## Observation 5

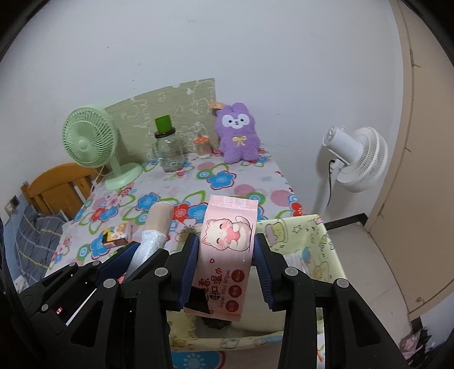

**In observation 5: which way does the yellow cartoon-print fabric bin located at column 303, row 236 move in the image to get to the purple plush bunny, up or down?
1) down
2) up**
2

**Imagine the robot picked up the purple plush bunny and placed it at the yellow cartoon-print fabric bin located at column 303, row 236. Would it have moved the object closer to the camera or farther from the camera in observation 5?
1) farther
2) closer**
2

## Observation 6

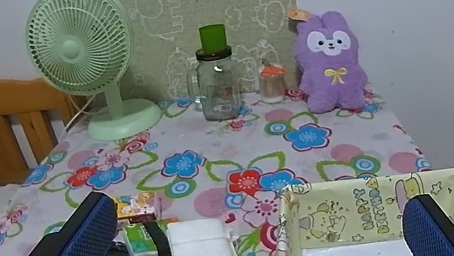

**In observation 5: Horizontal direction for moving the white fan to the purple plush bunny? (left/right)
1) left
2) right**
1

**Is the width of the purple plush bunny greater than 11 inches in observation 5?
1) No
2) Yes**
1

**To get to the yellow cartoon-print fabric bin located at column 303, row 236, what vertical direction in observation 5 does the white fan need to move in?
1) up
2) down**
2

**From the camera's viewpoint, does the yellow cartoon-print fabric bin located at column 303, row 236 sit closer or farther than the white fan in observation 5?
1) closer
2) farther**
1

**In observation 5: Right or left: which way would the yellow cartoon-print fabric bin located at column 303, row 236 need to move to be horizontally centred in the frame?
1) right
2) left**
2

